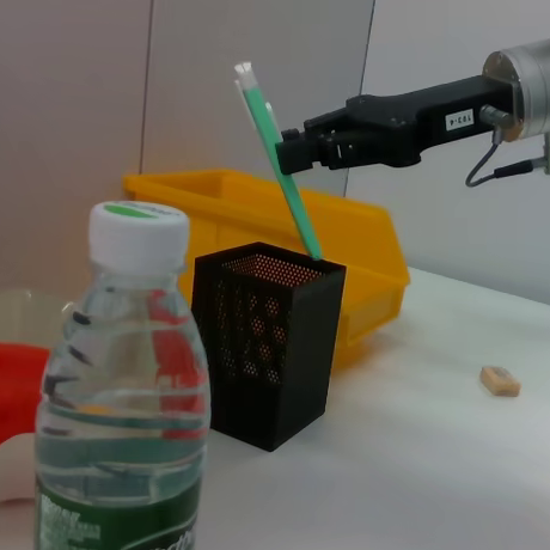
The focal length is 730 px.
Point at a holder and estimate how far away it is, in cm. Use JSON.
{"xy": [270, 341], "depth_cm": 43.7}
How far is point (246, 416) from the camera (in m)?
0.46
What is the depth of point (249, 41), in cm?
71.3
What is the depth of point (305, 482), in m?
0.43
